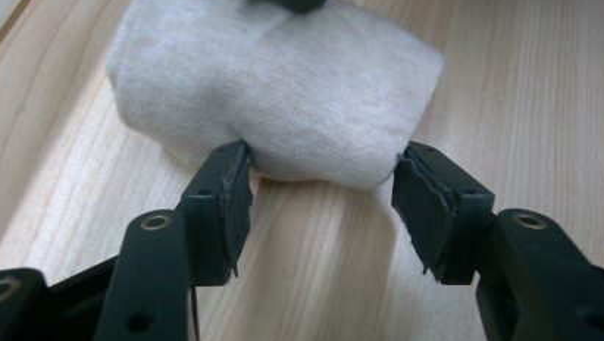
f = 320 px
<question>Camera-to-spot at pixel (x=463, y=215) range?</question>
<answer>Looks like 6.8 centimeters.</answer>
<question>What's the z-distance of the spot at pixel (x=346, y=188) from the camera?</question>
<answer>Looks like 11.6 centimeters.</answer>
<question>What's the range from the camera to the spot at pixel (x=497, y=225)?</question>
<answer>Depth: 6.5 centimeters.</answer>
